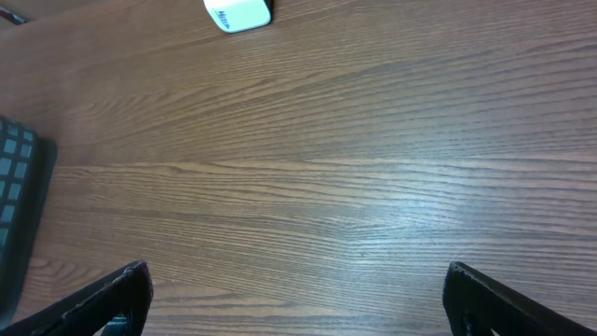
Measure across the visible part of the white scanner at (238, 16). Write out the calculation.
True size ~ 8.9 cm
Edge pixels: (211, 16), (270, 16)
Size in pixels = 270 - 211 = 59 px
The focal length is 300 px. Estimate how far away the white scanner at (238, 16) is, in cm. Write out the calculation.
Distance from the camera = focal length * true size / size in pixels = 300 * 8.9 / 59 = 45.3 cm
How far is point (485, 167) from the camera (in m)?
0.298
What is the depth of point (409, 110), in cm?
34.0
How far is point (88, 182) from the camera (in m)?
0.512
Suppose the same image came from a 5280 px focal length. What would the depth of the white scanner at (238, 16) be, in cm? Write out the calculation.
Distance from the camera = focal length * true size / size in pixels = 5280 * 8.9 / 59 = 796.5 cm
